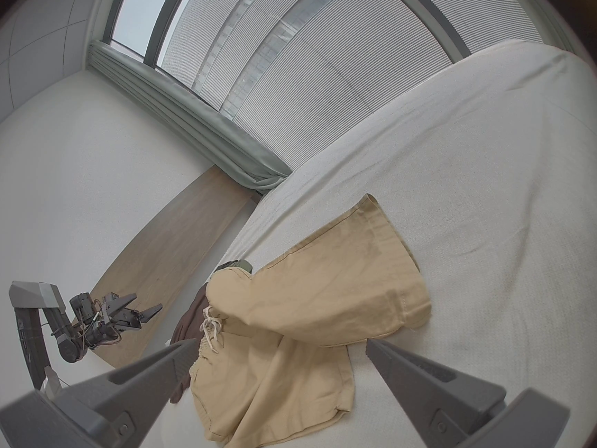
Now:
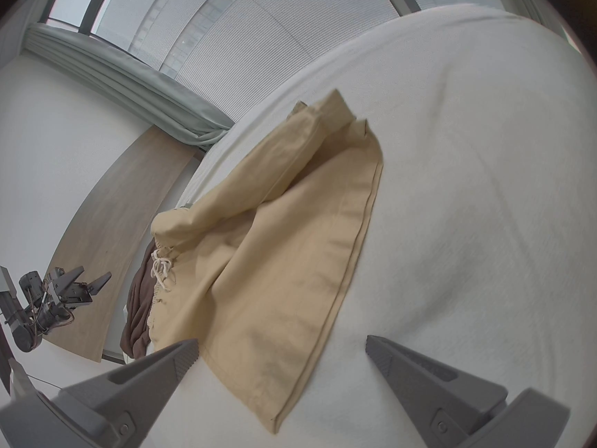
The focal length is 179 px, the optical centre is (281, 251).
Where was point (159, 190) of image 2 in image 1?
[215, 228]
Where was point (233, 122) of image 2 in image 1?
[290, 170]
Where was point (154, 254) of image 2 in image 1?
[206, 311]
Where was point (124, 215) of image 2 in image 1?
[179, 248]
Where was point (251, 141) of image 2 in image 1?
[310, 214]
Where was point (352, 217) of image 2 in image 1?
hidden
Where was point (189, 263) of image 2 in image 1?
[239, 338]
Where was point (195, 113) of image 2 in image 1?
[255, 159]
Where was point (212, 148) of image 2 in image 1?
[268, 194]
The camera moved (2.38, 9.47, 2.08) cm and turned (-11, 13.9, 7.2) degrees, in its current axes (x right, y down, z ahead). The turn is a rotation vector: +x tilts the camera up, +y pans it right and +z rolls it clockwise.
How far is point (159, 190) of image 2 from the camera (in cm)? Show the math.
In image 1: (215, 228)
Lens distortion: too large to triangulate
Depth ≈ 92.4 cm
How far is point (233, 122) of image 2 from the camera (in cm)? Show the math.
In image 1: (290, 170)
Lens distortion: too large to triangulate
Depth ≈ 107.6 cm
